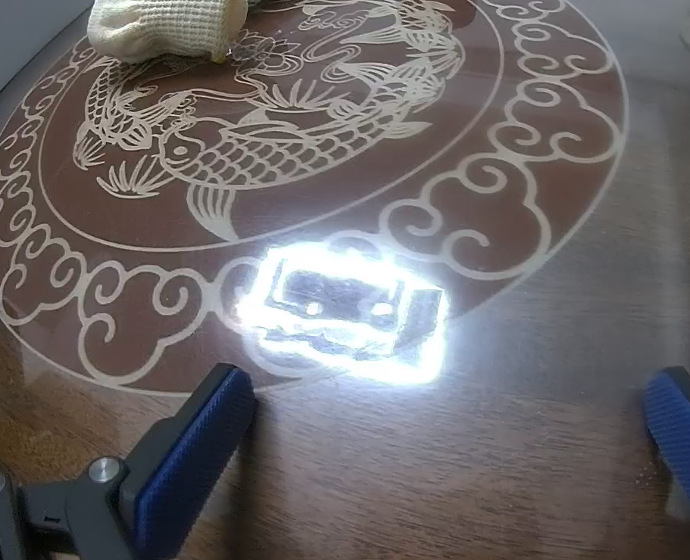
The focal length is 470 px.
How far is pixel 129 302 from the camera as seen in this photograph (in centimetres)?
15.6

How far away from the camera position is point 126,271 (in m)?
0.164

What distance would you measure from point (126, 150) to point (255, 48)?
0.089 metres

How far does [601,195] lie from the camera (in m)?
0.144

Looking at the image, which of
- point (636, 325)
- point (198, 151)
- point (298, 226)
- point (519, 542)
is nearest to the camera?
point (519, 542)

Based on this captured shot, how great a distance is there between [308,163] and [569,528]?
0.491 ft

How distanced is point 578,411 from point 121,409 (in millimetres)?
136

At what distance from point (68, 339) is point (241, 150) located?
0.337 ft

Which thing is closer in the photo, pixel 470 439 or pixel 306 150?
pixel 470 439

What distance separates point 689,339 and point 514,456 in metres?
0.065

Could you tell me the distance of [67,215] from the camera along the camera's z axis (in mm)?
189

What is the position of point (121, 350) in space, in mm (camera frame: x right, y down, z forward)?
(-77, 25, 147)

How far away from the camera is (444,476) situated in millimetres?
110

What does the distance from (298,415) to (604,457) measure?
0.271 feet

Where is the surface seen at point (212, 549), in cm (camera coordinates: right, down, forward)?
(-4.0, 7.3, 11.0)

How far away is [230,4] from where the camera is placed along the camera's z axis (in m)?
0.201

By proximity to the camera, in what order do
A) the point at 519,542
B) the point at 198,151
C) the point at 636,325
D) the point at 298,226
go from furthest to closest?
the point at 198,151 → the point at 298,226 → the point at 636,325 → the point at 519,542

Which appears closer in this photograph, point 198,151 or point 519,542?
point 519,542

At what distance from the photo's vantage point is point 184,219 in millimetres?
171

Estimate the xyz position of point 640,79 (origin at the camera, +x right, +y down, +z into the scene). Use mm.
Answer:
(136, -95, 173)

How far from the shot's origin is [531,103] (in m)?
0.174

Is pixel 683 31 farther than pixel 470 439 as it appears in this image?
Yes

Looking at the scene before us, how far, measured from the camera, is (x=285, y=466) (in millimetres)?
119
